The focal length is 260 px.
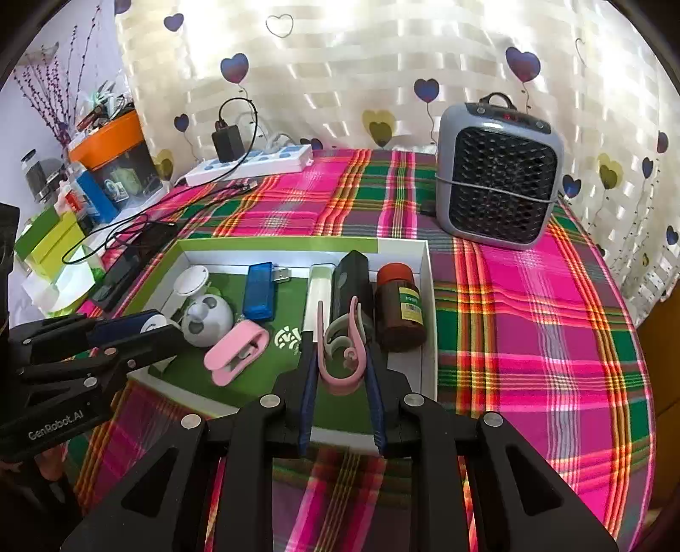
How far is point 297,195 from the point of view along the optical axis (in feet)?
1.089

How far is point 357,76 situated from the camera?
13.03 inches

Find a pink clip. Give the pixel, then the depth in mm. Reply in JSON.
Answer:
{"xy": [342, 353], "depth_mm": 122}

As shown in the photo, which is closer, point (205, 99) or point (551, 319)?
point (551, 319)

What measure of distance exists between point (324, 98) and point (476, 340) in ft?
1.445

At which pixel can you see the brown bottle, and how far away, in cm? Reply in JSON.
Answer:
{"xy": [400, 306], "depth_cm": 15.2}

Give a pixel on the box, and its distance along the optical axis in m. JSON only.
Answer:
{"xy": [406, 246], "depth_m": 0.192}

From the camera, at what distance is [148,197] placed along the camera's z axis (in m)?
0.462

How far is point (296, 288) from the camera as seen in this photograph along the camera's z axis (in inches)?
8.35

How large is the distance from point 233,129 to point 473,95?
1.378 ft

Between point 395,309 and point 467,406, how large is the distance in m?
0.077

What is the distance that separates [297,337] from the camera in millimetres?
181

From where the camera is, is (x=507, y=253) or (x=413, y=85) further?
(x=413, y=85)

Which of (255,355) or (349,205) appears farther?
(349,205)

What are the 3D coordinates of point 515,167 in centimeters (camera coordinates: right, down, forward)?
(14.2, -9.5, 15.9)

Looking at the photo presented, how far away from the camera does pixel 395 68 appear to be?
30.4 centimetres

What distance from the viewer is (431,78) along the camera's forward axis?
0.301 m

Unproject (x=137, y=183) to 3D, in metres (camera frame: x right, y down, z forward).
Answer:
(-0.447, -0.226, 0.421)

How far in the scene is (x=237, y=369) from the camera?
15.7 centimetres

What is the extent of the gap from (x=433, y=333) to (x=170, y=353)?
15.0 cm
